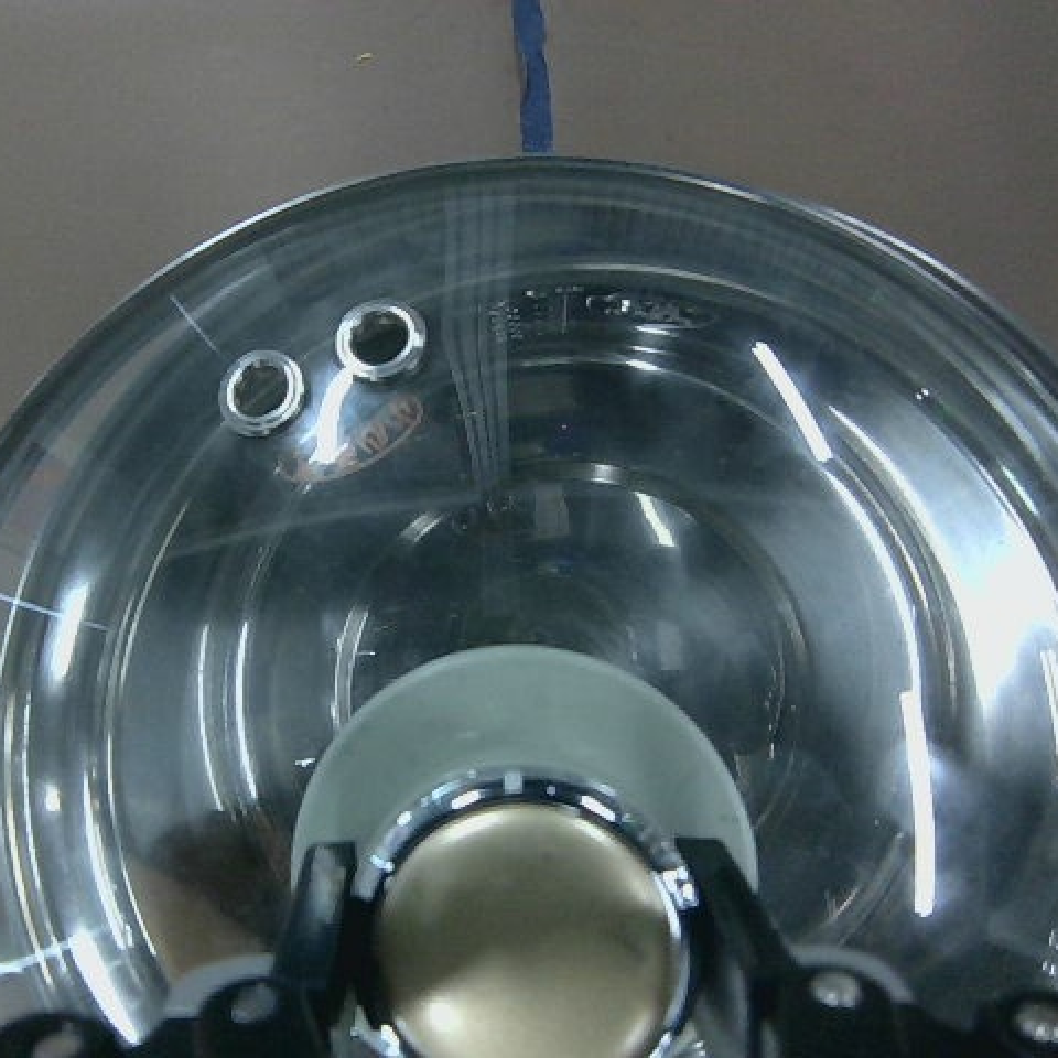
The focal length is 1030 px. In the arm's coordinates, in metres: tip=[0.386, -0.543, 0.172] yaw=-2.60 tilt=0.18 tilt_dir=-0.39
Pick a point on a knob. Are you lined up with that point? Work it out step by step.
Knob: pixel (523, 929)
Spot straight below the gripper: (511, 898)
Error right in the picture ≈ 0.003 m
Error up in the picture ≈ 0.004 m
Picture right, in the arm's axes = (cos(yaw), sin(yaw)) = (cos(-2.60), sin(-2.60)) = (-0.857, -0.516)
Picture up, in the arm's axes = (-sin(yaw), cos(yaw)) = (0.516, -0.857)
Move = error right × picture right + error up × picture up = 0.003 × (-0.857, -0.516) + 0.004 × (0.516, -0.857) = (-0.001, -0.005) m
Goal = tip + move = (0.386, -0.543) + (-0.001, -0.005) = (0.385, -0.548) m
Length of the move = √((-0.001)² + (-0.005)²) = 0.005 m
Lined up (within 0.02 m)? 0.005 < 0.02, so yes
